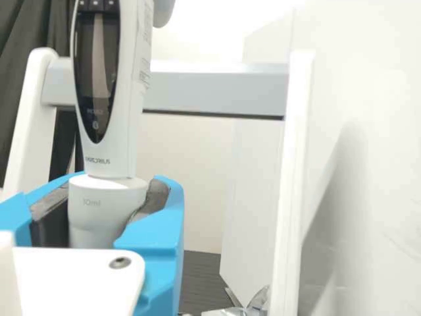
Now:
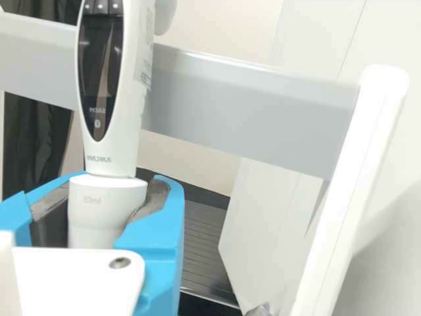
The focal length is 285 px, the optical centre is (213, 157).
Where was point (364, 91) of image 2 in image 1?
[291, 63]
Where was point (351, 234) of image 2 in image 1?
[303, 141]
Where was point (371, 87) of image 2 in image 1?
[294, 60]
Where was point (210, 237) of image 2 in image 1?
[209, 274]
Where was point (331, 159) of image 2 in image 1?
[282, 103]
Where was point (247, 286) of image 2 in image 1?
[250, 286]
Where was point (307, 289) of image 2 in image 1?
[285, 185]
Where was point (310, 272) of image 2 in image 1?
[284, 173]
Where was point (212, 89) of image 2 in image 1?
[205, 77]
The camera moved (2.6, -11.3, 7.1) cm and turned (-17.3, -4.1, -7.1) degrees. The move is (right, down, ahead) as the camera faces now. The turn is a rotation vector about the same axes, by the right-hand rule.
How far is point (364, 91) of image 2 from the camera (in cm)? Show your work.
Same point in image 1: (291, 63)
Lens distortion: small
Without the rotation = (291, 63) rotated by (17.3, 4.1, 7.1) degrees = (348, -36)
Disparity in y = -36 − 91 = -127 px
Pixels from centre = -36 − 157 = -193 px
Depth = (focal length × move down − pixels from centre × move ahead) / disparity = (285 × (-11.3) − (-193) × 7.1) / (-127) = (-3220.5 − (-1370.3)) / (-127) = -1850.2 / (-127) = 14.6 cm
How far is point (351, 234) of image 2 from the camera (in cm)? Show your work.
Same point in image 1: (303, 141)
Lens distortion: small
Without the rotation = (303, 141) rotated by (17.3, 4.1, 7.1) degrees = (339, 63)
Disparity in y = 63 − 234 = -171 px
Pixels from centre = 63 − 157 = -94 px
Depth = (focal length × move down − pixels from centre × move ahead) / disparity = (285 × (-11.3) − (-94) × 7.1) / (-171) = (-3220.5 − (-667.4)) / (-171) = -2553.1 / (-171) = 14.9 cm
